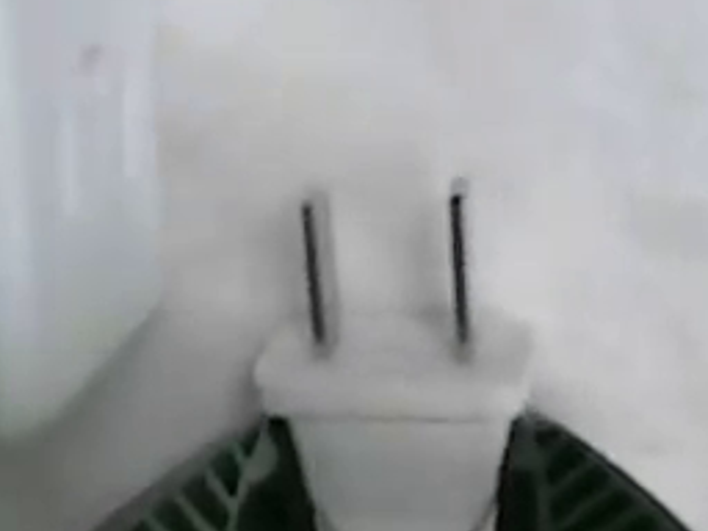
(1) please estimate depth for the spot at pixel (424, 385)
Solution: Roughly 0.119 metres
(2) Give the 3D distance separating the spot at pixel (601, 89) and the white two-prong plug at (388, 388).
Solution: Roughly 0.036 metres
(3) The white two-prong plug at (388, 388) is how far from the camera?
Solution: Roughly 0.119 metres
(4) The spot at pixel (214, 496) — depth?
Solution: Roughly 0.112 metres
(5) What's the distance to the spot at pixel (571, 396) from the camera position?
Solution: Roughly 0.134 metres
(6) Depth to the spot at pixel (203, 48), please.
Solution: Roughly 0.122 metres
